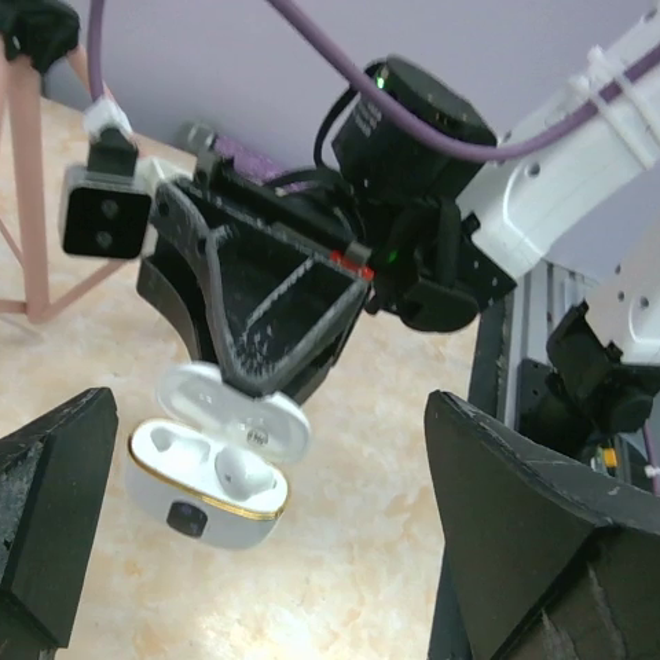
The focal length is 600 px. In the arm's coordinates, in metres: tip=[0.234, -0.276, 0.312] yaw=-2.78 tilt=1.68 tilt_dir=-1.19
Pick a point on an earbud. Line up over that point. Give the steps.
Earbud: pixel (245, 475)
Going straight down, the gripper lands at: (242, 492)
Offset right in the picture ≈ 0.000 m
Offset up in the picture ≈ 0.004 m
Picture right, in the arm's axes = (cos(yaw), sin(yaw)) = (cos(-2.78), sin(-2.78)) = (-0.935, -0.354)
Picture up, in the arm's axes = (-sin(yaw), cos(yaw)) = (0.354, -0.935)
Move = offset right · picture right + offset up · picture up = 0.000 · (-0.935, -0.354) + 0.004 · (0.354, -0.935) = (0.001, -0.004) m
New position = tip + move = (0.234, -0.276) + (0.001, -0.004) = (0.235, -0.280) m
Length of the move = √(0.001² + (-0.004)²) = 0.004 m
Lined up before the move (within 0.02 m)? 0.004 < 0.02, so yes
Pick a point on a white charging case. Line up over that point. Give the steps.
White charging case: pixel (176, 488)
Going straight down, the gripper lands at: (242, 492)
Offset right in the picture ≈ -0.020 m
Offset up in the picture ≈ 0.001 m
Picture right, in the arm's axes = (cos(yaw), sin(yaw)) = (cos(-2.78), sin(-2.78)) = (-0.935, -0.354)
Picture up, in the arm's axes = (-sin(yaw), cos(yaw)) = (0.354, -0.935)
Move = offset right · picture right + offset up · picture up = -0.020 · (-0.935, -0.354) + 0.001 · (0.354, -0.935) = (0.019, 0.006) m
New position = tip + move = (0.234, -0.276) + (0.019, 0.006) = (0.253, -0.270) m
Length of the move = √(0.019² + 0.006²) = 0.01992 m
Lined up before the move (within 0.02 m)? 0.01992 < 0.02, so yes
